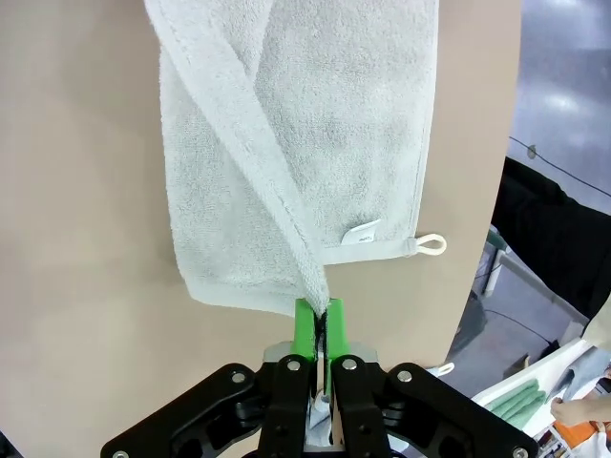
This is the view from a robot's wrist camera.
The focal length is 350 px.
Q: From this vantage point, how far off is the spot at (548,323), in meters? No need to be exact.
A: 2.45 m
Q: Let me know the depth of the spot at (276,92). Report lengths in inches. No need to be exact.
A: 9 in
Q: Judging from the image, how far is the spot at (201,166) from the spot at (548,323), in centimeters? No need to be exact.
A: 324 cm
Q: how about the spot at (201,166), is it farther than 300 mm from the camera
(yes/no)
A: No
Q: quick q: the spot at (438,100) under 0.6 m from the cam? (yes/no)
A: Yes
